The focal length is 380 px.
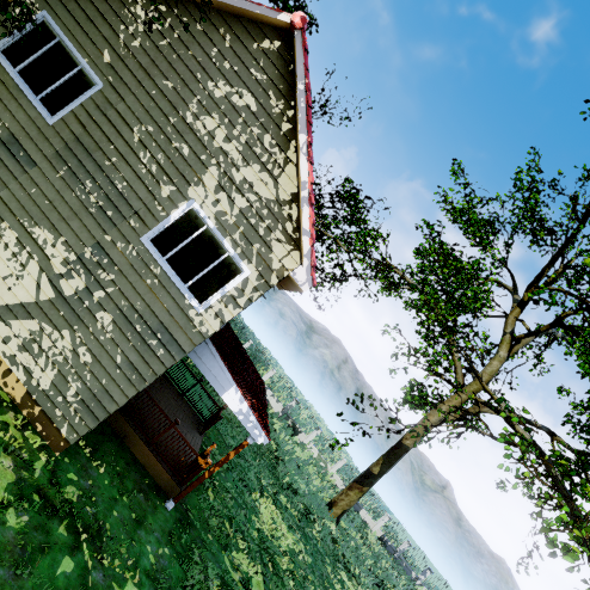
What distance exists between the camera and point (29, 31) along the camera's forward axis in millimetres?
7507

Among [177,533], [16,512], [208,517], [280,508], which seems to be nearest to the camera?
[16,512]

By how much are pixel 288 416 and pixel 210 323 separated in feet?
88.4

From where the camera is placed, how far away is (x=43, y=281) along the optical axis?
25.0 ft

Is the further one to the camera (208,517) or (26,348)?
(208,517)

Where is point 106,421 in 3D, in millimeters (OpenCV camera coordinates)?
(-5108, 3386, 10139)

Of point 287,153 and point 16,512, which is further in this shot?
point 287,153

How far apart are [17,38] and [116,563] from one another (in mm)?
10777

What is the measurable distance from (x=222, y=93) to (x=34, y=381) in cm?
720

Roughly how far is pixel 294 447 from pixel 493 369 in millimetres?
14221

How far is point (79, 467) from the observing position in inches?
319

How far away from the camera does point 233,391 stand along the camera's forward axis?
10.1 meters

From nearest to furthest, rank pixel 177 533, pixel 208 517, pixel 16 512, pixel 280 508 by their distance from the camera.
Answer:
pixel 16 512 → pixel 177 533 → pixel 208 517 → pixel 280 508

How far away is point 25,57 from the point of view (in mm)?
7515

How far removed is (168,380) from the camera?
49.3 feet

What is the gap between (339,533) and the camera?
2413 cm

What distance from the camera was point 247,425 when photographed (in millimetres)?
10147

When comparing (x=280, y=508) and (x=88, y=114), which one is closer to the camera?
(x=88, y=114)

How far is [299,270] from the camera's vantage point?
788 cm

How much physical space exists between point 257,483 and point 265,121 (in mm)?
15427

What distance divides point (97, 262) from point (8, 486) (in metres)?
4.25

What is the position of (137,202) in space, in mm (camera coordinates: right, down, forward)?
(-3322, -1954, 7772)

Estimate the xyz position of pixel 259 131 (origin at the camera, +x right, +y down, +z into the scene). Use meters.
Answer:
(-0.78, -3.49, 8.00)
